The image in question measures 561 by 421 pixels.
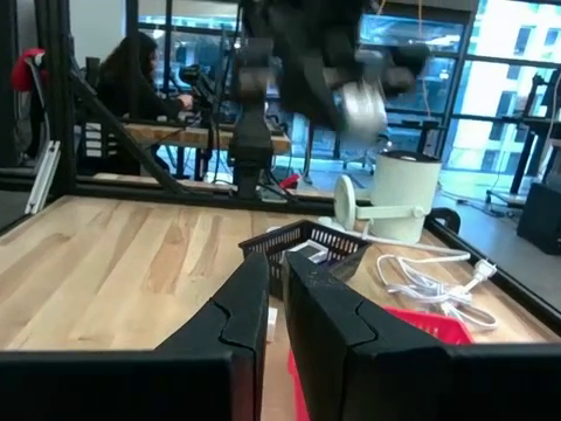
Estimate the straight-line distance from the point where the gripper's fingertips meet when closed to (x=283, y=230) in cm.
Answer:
43.0

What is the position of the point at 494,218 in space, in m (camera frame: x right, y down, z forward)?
(2.007, 0.070, 3.742)

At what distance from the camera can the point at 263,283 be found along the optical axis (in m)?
0.084

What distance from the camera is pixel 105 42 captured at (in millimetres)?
3222

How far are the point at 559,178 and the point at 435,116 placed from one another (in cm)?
169.9

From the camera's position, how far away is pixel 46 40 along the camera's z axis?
62.8cm

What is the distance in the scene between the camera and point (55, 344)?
0.336 meters

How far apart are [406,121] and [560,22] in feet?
6.655

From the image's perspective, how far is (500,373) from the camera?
36mm

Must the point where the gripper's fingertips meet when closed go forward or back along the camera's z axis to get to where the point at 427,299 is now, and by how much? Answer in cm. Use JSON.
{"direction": "forward", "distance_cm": 34.2}

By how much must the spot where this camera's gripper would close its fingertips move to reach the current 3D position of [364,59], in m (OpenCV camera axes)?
(0.062, -0.133, 0.183)

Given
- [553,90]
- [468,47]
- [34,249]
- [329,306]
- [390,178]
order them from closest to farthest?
[329,306] < [34,249] < [390,178] < [553,90] < [468,47]

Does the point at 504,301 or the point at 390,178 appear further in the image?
the point at 390,178

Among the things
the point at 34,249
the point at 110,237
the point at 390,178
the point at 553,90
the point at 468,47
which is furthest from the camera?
the point at 468,47

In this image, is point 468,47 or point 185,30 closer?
point 185,30

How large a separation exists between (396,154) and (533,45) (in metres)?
5.169

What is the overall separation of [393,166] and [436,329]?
33.7 centimetres

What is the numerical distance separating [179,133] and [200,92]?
209 mm

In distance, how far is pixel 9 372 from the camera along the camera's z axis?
31mm

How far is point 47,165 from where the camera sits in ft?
2.154

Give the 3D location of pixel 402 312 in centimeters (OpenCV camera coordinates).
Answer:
(11.5, 9.7, 37.0)

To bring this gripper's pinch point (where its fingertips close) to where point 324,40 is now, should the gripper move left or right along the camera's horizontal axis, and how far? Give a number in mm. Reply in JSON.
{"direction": "right", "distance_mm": 34}

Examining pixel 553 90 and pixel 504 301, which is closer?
pixel 504 301

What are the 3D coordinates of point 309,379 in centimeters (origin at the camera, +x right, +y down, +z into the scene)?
(0.6, 3.7, 8.4)

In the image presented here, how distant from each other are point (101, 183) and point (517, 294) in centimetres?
74.5

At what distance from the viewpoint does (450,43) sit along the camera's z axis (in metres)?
4.596

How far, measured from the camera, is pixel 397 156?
26.08 inches
